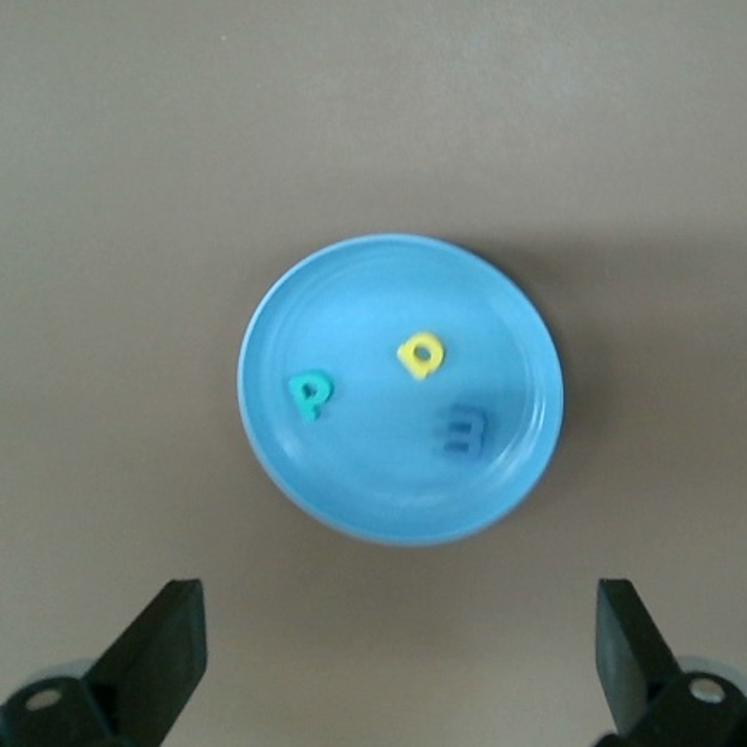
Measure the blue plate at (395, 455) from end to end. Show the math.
Physical size ≈ 19.5 cm
Edge pixels: (239, 389), (562, 389)
Apparent size = 562 - 239 = 323 px
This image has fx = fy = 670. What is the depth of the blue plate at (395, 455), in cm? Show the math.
Depth = focal length × physical size / apparent size = 670 × 19.5 / 323 = 40.4 cm
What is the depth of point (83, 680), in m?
0.109
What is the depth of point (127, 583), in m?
0.484
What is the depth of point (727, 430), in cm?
41.6
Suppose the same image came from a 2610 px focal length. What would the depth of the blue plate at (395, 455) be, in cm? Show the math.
Depth = focal length × physical size / apparent size = 2610 × 19.5 / 323 = 157.6 cm
